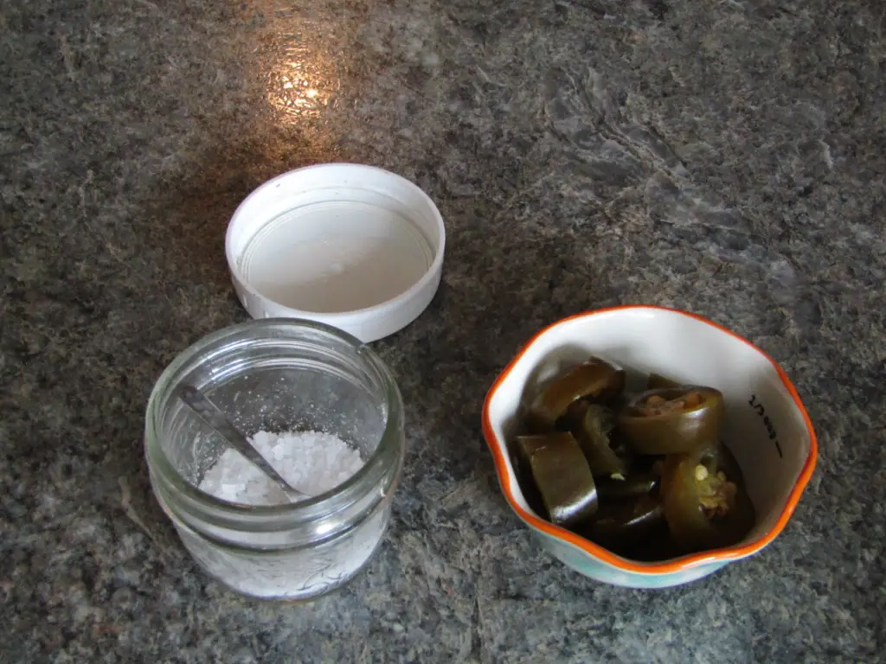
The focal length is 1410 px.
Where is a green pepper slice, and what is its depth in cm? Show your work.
Location: (705, 500)
Edge pixels: (689, 452), (722, 546)
Span in pixels = sqrt((722 - 689)**2 + (546 - 452)**2) = 100 px
Real span ~ 2.8 cm
Distance = focal length * real span / span in pixels = 1410 * 2.8 / 100 = 39.5 cm
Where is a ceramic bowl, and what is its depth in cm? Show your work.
Location: (682, 360)
Edge pixels: (496, 383), (815, 460)
Span in pixels = sqrt((815 - 496)**2 + (460 - 383)**2) = 328 px
Real span ~ 9.8 cm
Distance = focal length * real span / span in pixels = 1410 * 9.8 / 328 = 42.1 cm
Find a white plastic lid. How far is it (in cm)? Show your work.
Location: (337, 249)
Edge pixels: (225, 242), (441, 254)
Span in pixels = sqrt((441 - 225)**2 + (254 - 242)**2) = 216 px
Real span ~ 7.4 cm
Distance = focal length * real span / span in pixels = 1410 * 7.4 / 216 = 48.3 cm
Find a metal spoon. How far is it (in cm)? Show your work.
Location: (233, 437)
Edge pixels: (182, 387), (303, 500)
Span in pixels = sqrt((303 - 182)**2 + (500 - 387)**2) = 166 px
Real span ~ 4.6 cm
Distance = focal length * real span / span in pixels = 1410 * 4.6 / 166 = 39.1 cm
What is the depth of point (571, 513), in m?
0.394
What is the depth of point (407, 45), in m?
0.560
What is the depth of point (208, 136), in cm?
52.0
